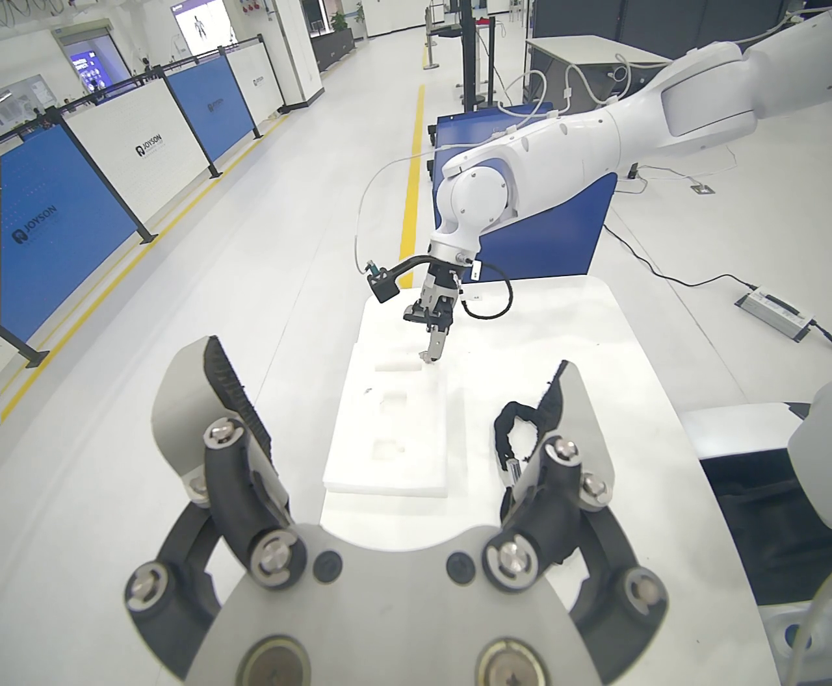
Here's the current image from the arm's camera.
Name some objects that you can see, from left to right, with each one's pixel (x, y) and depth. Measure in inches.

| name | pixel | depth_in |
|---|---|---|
| wall display screen | [90, 67] | 138.9 |
| white partition panel | [140, 139] | 107.1 |
| blue partition panel | [209, 95] | 140.4 |
| white partition panel | [251, 67] | 170.0 |
| white partition panel | [382, 17] | 238.0 |
| white foam block | [390, 432] | 21.4 |
| blue partition panel | [561, 240] | 29.9 |
| gray desk | [595, 55] | 70.7 |

